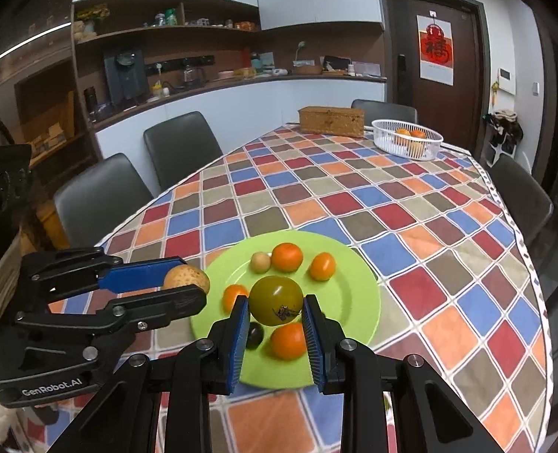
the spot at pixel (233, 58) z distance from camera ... 67.4 in
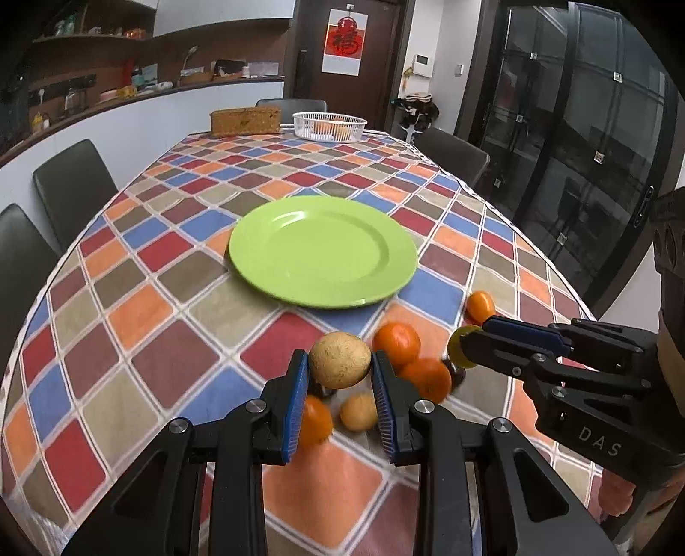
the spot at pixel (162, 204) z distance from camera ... 14.8 in
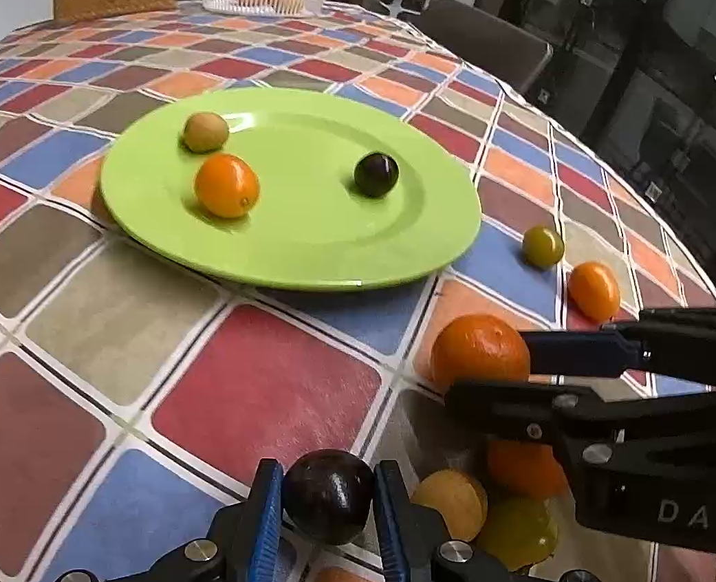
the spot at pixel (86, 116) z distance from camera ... 11.0 in
